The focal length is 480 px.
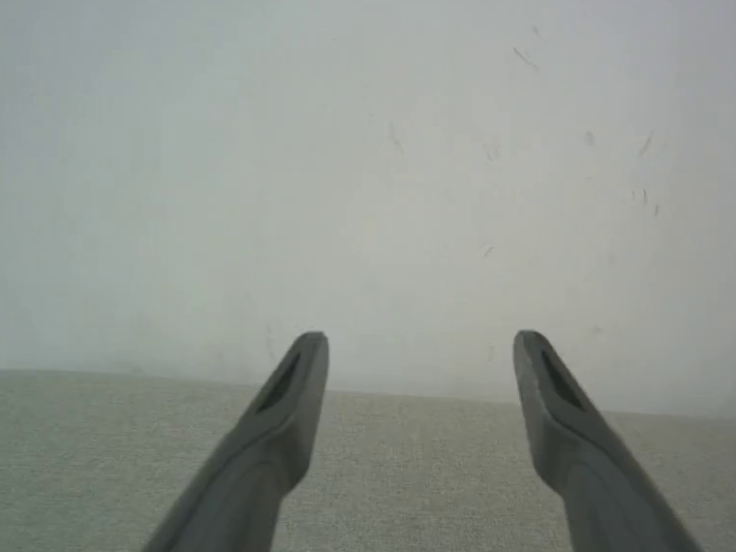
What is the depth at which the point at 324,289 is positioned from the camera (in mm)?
552

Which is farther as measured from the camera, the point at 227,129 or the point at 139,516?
the point at 227,129

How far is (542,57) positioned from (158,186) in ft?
1.34

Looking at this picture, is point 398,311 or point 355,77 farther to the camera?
point 398,311

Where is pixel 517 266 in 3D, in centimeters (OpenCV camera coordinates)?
(16.9, -1.0, 52.9)

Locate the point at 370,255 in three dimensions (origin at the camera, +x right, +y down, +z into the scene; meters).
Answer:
(0.003, -0.023, 0.535)

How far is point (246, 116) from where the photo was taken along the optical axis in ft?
1.62

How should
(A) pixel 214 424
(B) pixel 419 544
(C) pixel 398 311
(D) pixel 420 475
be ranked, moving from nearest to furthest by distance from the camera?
1. (B) pixel 419 544
2. (D) pixel 420 475
3. (A) pixel 214 424
4. (C) pixel 398 311

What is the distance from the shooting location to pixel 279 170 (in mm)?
509

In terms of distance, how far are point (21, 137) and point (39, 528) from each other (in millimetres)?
395

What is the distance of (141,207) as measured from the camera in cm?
53.3

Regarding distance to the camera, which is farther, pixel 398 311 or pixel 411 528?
pixel 398 311

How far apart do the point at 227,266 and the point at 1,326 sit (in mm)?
273

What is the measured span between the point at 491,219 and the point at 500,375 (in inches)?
7.82

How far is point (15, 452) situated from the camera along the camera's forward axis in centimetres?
34.8

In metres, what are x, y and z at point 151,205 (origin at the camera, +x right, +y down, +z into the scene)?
(-0.223, -0.073, 0.531)

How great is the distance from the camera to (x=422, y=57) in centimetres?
46.1

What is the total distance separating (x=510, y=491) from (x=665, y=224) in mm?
362

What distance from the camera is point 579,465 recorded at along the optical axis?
6.8cm

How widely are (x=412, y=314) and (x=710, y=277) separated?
0.36m

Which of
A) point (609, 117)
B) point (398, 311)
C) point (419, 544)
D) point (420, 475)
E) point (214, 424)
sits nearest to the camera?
point (419, 544)

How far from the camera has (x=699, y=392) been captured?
1.884ft

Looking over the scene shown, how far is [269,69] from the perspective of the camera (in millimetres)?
476
